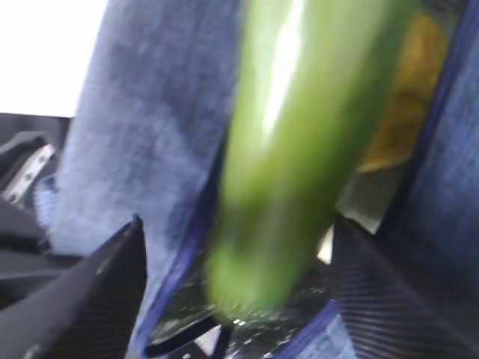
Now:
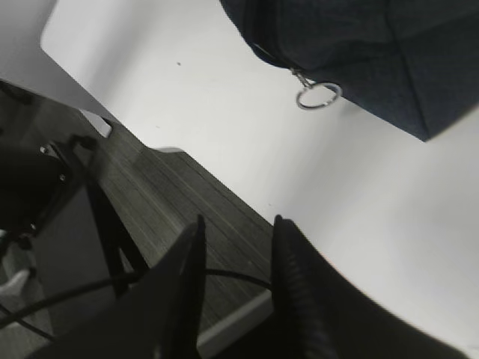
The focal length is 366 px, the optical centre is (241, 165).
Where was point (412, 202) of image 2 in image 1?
out of view
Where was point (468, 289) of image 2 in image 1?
out of view
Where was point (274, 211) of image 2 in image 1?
out of view
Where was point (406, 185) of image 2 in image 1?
out of view
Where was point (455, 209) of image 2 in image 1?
out of view
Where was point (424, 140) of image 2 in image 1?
out of view
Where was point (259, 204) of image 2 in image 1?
out of view
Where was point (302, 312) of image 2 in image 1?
on the gripper
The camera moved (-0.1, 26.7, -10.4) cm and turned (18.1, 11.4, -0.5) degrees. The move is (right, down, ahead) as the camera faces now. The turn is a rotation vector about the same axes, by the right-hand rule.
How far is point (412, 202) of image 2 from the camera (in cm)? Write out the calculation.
Same point in image 1: out of view, so can't triangulate
Depth ≈ 25.2 cm
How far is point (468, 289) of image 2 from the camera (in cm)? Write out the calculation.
Same point in image 1: out of view, so can't triangulate
Depth ≈ 22.2 cm
